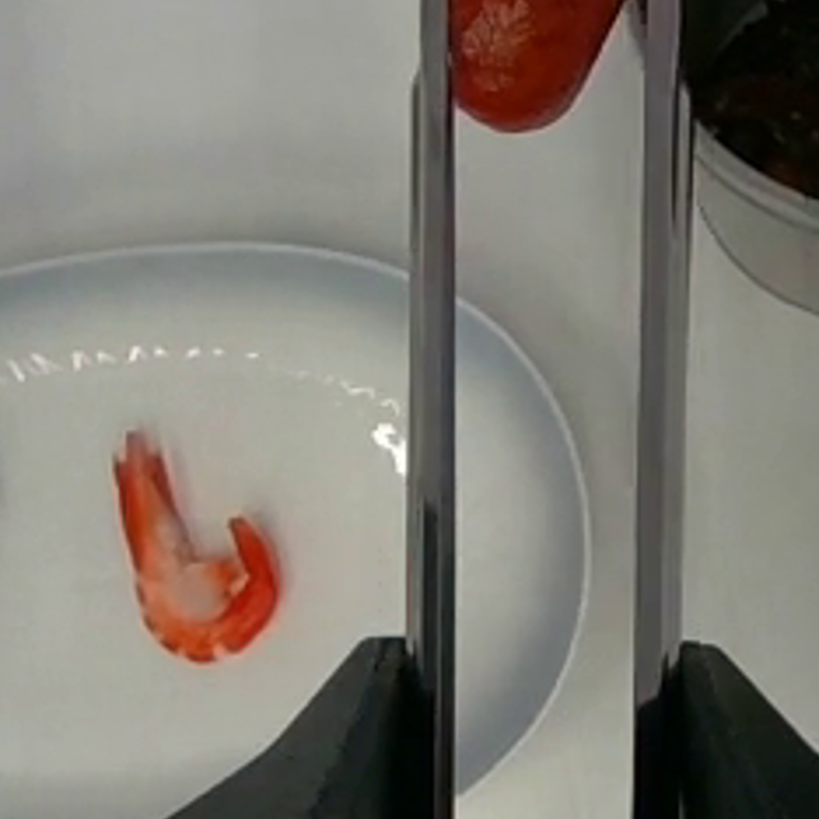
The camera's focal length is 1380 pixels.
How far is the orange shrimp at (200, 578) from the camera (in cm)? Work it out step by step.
Physical size ~ 5.9 cm
Edges: (119, 512), (262, 630)
Size in the image = sqrt((262 - 119)**2 + (630 - 512)**2) = 185 px
Distance = focal length * physical size / size in the image = 1380 * 5.9 / 185 = 44.0 cm
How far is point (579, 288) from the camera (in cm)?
41.4
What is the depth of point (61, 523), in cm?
44.0
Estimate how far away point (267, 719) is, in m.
0.428
